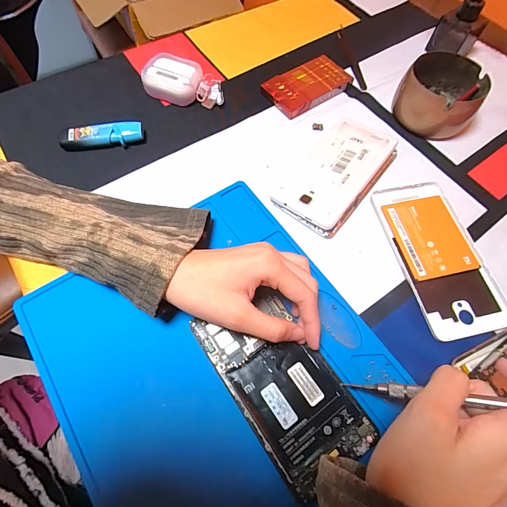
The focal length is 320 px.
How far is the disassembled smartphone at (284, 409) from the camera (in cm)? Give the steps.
Opposite edges: (196, 319), (311, 501)
Physical size across the line of sight ≈ 16.1 cm
Size in the image = √((311 − 196)² + (501 − 319)²) = 215 px
Distance = focal length × physical size / size in the image = 320 × 16.1 / 215 = 24.0 cm
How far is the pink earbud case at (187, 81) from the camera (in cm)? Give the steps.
Opposite edges: (140, 73), (224, 98)
Physical size across the line of sight ≈ 10.2 cm
Size in the image = √((224 − 140)² + (98 − 73)²) = 88 px
Distance = focal length × physical size / size in the image = 320 × 10.2 / 88 = 37.1 cm
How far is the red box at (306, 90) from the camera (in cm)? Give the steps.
Opposite edges: (273, 104), (340, 67)
Physical size across the line of sight ≈ 9.3 cm
Size in the image = √((340 − 273)² + (104 − 67)²) = 77 px
Distance = focal length × physical size / size in the image = 320 × 9.3 / 77 = 38.6 cm
